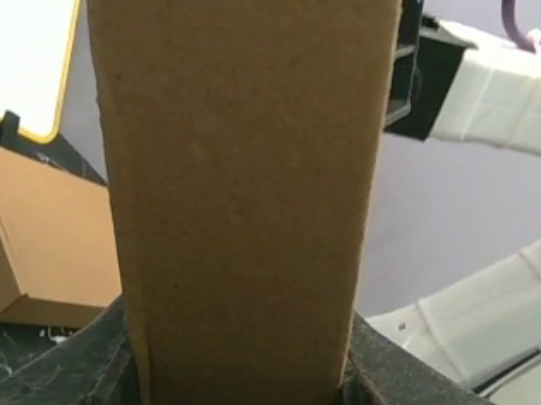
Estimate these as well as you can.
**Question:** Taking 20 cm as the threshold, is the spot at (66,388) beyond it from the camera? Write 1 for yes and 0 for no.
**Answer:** 0

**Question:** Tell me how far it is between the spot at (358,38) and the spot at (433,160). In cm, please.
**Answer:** 68.1

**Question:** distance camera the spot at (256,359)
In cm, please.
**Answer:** 9.6

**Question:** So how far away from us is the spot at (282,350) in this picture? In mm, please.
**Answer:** 96

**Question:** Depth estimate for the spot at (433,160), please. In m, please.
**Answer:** 0.731

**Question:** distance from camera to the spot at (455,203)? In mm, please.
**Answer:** 748

